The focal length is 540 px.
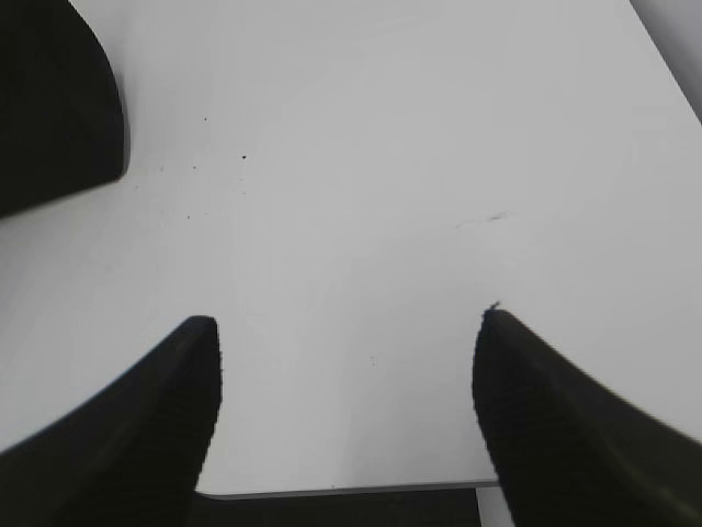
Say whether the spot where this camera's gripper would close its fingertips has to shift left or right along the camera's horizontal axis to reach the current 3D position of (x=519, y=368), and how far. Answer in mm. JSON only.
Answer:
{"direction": "right", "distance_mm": 30}

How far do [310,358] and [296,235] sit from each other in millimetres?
100

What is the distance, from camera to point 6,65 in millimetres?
366

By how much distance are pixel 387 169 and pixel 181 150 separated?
0.599ft

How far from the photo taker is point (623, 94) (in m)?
0.459

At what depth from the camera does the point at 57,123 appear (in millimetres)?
410

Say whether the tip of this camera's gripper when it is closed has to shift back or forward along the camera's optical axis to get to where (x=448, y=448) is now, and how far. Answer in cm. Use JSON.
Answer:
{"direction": "forward", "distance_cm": 19.4}

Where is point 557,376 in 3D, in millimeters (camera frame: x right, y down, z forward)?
(34, 22, 90)

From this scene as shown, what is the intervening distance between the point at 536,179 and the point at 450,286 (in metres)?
0.117

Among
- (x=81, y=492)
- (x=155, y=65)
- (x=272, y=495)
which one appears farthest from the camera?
(x=155, y=65)

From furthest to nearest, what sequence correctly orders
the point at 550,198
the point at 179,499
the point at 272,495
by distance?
1. the point at 550,198
2. the point at 272,495
3. the point at 179,499

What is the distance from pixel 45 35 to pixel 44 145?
8.3cm

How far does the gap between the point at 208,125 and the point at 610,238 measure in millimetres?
344

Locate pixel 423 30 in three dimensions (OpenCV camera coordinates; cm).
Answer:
(7.0, -21.1, 53.4)

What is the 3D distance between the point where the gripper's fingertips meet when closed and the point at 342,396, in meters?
0.228

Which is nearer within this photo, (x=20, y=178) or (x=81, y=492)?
(x=81, y=492)

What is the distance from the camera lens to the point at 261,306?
37.9cm

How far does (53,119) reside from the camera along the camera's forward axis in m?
0.406

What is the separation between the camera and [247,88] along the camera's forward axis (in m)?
0.511

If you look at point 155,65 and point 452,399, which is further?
point 155,65

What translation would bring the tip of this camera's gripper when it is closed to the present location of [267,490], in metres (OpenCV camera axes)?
(-0.049, 0.117, 0.192)

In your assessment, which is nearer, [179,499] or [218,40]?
[179,499]

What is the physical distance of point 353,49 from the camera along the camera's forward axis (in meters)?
0.528

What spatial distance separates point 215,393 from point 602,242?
33.6 cm

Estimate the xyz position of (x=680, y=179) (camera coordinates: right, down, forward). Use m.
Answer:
(0.244, -0.048, 0.405)

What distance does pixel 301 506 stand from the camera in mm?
313

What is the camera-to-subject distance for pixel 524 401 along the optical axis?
9.3 cm
